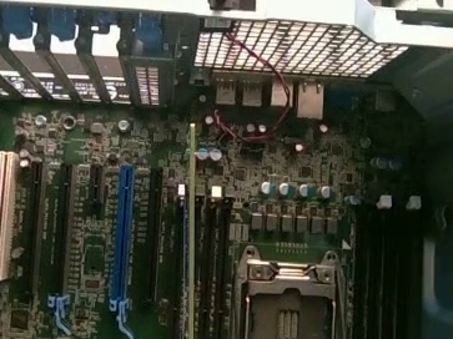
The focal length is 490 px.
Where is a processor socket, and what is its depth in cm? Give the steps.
Pixel: (286, 319)
Endpoints: (233, 317), (340, 319)
Apparent size = √((340 - 233)² + (319 - 317)²) = 107 px
True size ≈ 7.3 cm
Depth = focal length · true size / apparent size = 490 · 7.3 / 107 = 33.4 cm
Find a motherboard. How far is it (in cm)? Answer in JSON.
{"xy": [131, 239], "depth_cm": 33.8}
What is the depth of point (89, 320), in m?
0.333
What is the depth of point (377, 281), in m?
0.336
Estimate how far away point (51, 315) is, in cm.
33.3
